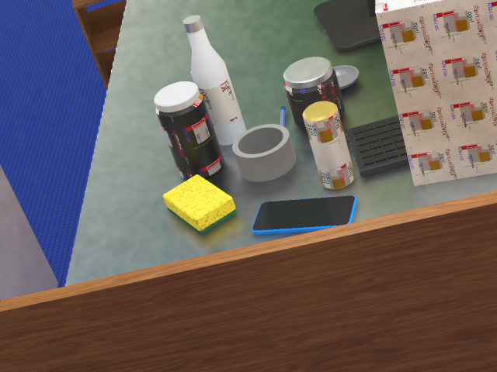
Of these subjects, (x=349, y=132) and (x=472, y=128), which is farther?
(x=349, y=132)

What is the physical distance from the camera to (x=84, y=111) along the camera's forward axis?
163.14 inches

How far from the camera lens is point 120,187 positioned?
178.2 centimetres

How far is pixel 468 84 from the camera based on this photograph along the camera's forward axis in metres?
1.449

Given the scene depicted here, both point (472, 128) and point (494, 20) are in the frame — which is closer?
point (494, 20)

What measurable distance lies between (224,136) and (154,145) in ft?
0.491

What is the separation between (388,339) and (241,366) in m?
0.174

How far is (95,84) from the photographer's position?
4316 millimetres

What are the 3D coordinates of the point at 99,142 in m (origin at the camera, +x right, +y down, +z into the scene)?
(-0.277, -0.080, 1.932)

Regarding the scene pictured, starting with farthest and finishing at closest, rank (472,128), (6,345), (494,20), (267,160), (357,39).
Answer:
1. (357,39)
2. (267,160)
3. (472,128)
4. (494,20)
5. (6,345)

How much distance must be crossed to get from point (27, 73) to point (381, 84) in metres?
3.032

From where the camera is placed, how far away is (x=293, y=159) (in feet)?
5.557

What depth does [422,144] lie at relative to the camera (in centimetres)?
151.4

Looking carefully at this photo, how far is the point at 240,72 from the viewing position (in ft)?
6.590

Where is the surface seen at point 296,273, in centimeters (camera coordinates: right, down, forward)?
(5.2, 9.7, 114.1)

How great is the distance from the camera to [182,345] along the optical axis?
1.200 metres

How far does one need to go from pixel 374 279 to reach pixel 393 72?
1.328 ft
